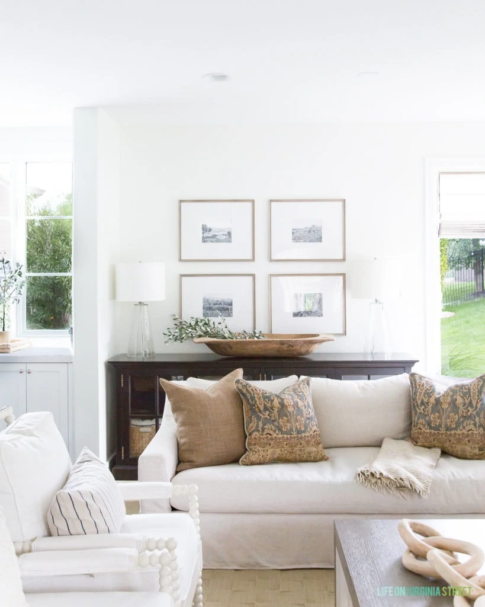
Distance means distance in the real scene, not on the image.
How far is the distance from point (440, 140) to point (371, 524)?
129 inches

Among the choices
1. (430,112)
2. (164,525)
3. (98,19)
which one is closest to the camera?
(164,525)

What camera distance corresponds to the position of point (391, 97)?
3.92 metres

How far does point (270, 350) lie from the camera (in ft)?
13.5

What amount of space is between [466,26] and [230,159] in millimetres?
2135

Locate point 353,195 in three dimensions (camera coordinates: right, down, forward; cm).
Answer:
(86, -83, 459)

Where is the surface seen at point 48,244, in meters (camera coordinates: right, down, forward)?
(-1.54, -0.47, 4.70)

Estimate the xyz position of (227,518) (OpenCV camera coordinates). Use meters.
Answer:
(-0.07, 1.01, 2.77)

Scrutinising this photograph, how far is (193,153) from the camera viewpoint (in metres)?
4.61

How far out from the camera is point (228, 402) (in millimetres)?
3059

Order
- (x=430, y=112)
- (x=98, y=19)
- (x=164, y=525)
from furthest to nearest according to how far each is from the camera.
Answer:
1. (x=430, y=112)
2. (x=98, y=19)
3. (x=164, y=525)

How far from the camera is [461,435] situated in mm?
3016

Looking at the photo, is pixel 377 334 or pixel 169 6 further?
pixel 377 334

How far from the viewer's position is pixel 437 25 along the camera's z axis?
281 cm

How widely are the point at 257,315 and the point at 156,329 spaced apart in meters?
0.80

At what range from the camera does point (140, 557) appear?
1.79 m

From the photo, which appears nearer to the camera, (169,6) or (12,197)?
(169,6)

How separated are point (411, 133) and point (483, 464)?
105 inches

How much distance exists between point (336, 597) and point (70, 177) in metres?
3.69

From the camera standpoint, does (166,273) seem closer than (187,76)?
No

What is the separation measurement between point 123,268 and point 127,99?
1.14 m

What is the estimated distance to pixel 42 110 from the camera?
4.17 metres

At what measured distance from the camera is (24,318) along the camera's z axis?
472 cm
